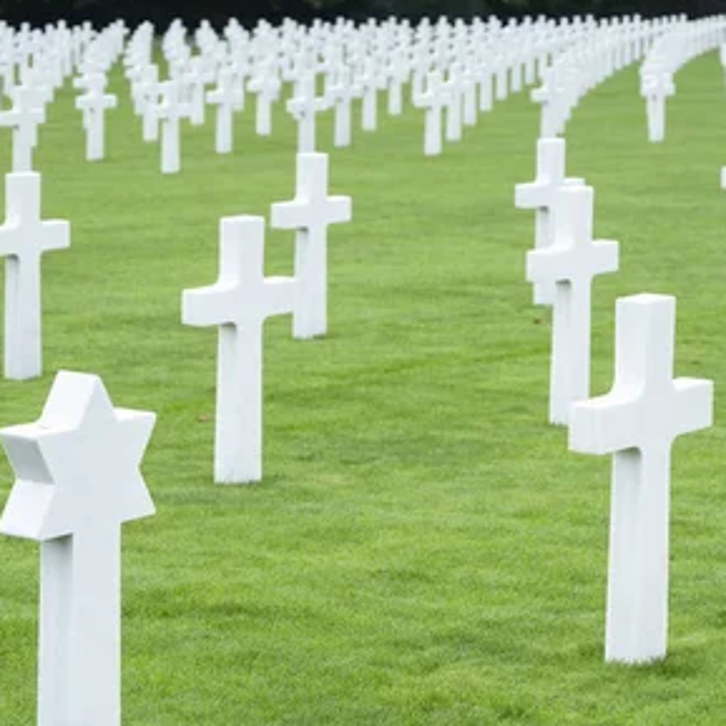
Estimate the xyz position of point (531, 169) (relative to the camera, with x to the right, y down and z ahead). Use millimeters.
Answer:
(1487, -1708, 23984)

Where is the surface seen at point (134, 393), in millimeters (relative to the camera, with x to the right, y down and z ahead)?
(-995, 131, 11816)

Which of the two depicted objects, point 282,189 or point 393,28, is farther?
point 393,28

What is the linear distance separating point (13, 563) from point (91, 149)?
17068mm

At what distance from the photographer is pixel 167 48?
3625cm

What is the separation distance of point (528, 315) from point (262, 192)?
7.15 meters

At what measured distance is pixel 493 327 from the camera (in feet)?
45.5

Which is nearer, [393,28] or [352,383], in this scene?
[352,383]

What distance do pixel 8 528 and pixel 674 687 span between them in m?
2.19

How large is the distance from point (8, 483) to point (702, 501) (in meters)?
2.42

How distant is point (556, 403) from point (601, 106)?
24043mm

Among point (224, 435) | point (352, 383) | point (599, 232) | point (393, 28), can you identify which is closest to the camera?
point (224, 435)

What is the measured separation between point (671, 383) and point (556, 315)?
358cm

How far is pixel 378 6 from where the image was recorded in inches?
2402

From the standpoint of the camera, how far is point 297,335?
13.3m

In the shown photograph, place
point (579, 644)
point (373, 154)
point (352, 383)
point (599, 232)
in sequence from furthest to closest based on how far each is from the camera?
point (373, 154) → point (599, 232) → point (352, 383) → point (579, 644)

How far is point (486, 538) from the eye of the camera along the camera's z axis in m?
8.73

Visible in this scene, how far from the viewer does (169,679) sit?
702 cm

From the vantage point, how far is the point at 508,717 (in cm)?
675

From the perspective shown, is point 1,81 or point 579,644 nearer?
point 579,644

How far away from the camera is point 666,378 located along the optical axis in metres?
7.15

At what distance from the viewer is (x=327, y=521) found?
9028 mm

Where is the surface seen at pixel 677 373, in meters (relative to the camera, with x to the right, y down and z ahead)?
(1.41, 0.04, 12.29)
